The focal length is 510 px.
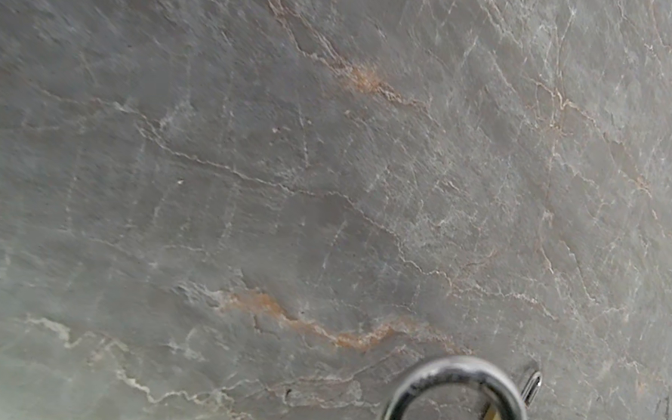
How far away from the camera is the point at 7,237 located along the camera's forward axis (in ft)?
0.574

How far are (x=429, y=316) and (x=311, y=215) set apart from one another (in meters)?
0.089

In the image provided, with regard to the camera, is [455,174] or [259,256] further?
[455,174]

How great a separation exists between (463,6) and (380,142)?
83 millimetres

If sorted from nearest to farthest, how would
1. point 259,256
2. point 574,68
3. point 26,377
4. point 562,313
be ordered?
point 26,377 < point 259,256 < point 574,68 < point 562,313

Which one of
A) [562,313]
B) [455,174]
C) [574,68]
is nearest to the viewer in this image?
[455,174]

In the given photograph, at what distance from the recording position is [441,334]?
27.1 centimetres

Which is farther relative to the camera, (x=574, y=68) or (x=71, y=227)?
(x=574, y=68)

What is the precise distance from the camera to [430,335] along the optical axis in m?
0.267

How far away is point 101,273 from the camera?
188mm

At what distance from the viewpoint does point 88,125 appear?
0.182 meters

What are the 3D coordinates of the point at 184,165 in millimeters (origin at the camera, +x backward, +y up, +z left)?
(-197, 15, 51)

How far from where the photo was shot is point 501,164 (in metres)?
0.282

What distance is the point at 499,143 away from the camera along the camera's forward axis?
279mm

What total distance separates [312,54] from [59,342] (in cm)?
13.1

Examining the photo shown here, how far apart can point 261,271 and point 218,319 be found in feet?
0.076

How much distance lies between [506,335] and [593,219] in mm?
113

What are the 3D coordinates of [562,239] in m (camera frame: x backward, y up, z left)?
(-0.322, -0.018, -0.155)

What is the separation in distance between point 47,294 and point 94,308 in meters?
0.013

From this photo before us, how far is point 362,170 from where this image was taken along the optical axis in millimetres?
235

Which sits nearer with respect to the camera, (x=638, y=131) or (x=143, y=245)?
(x=143, y=245)

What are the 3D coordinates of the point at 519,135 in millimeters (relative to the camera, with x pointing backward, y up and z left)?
(-288, 42, -111)

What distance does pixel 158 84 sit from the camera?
0.624 ft
